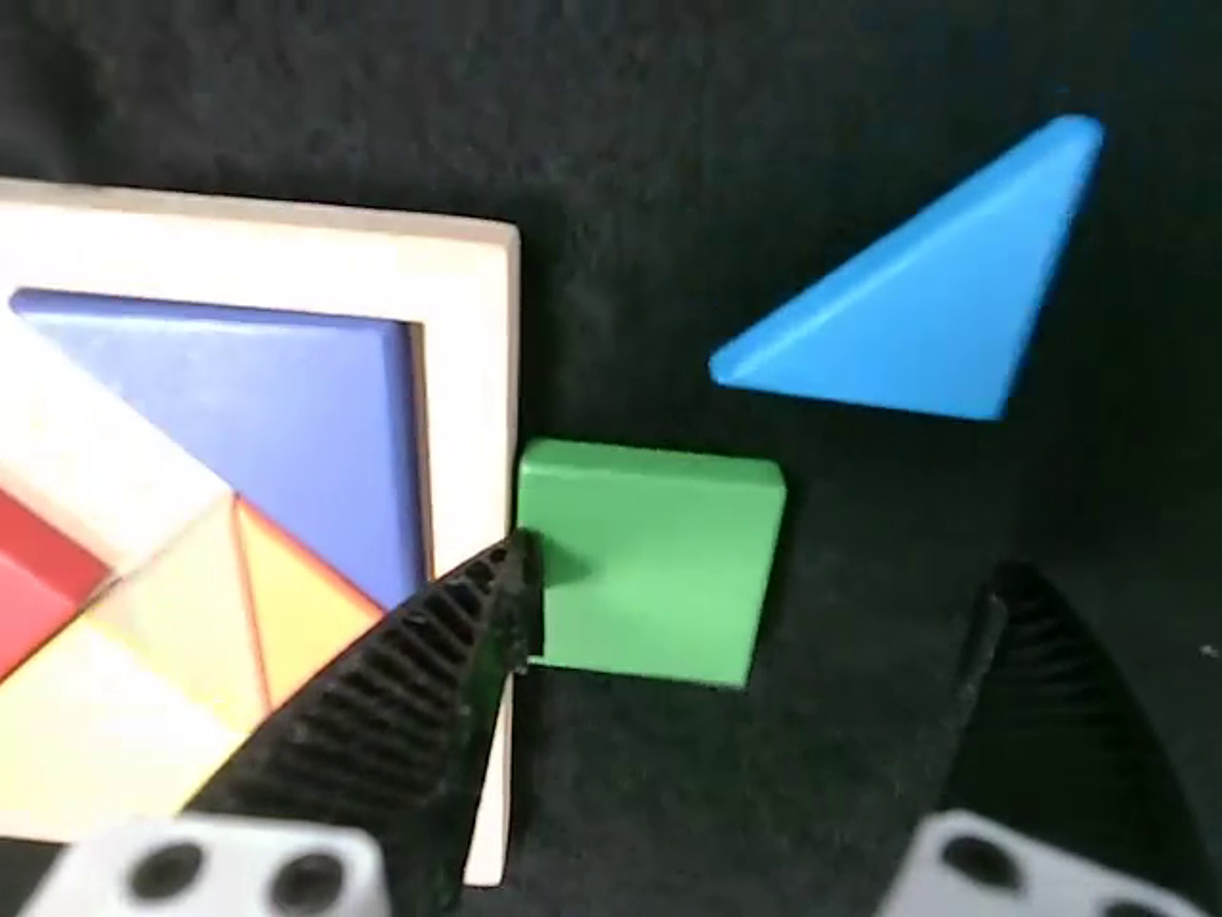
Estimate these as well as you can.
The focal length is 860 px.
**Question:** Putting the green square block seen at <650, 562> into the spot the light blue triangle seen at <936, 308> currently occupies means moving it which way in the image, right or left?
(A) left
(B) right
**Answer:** B

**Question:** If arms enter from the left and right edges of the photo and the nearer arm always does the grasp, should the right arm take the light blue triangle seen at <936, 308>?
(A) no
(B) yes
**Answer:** B

